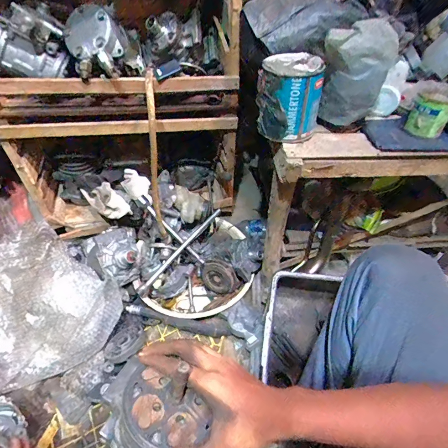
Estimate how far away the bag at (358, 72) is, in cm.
57.9
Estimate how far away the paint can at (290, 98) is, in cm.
58.8
